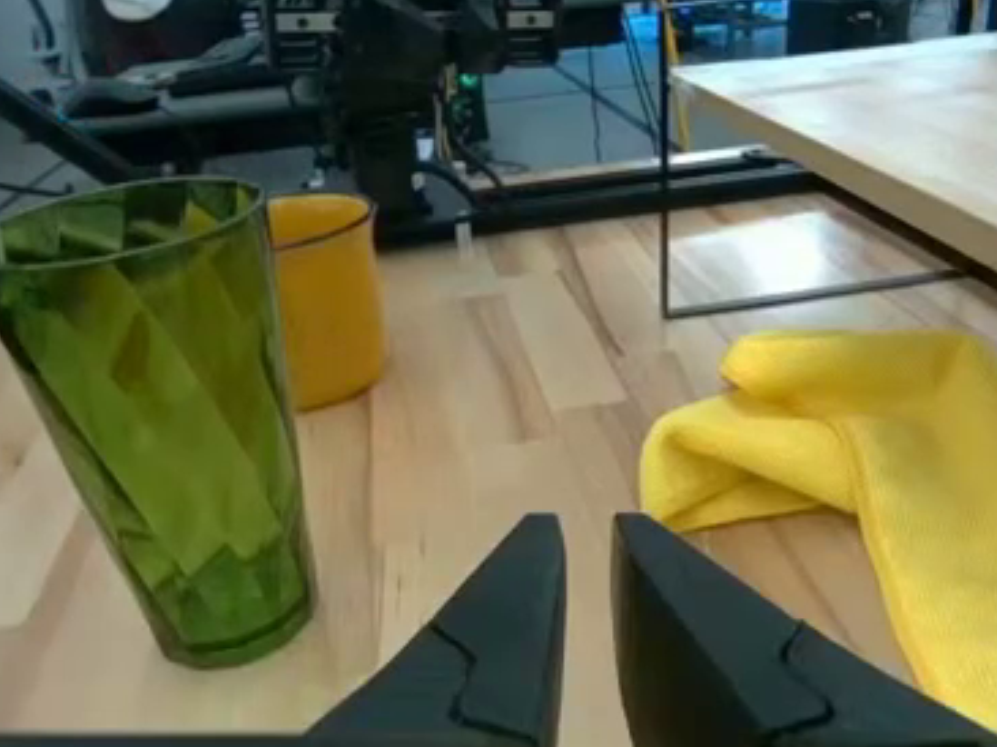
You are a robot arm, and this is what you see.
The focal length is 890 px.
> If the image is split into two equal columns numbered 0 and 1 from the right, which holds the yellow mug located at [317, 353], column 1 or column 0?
Column 1
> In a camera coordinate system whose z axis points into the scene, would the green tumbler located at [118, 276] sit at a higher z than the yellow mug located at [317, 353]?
No
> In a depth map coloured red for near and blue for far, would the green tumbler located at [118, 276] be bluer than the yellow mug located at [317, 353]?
No
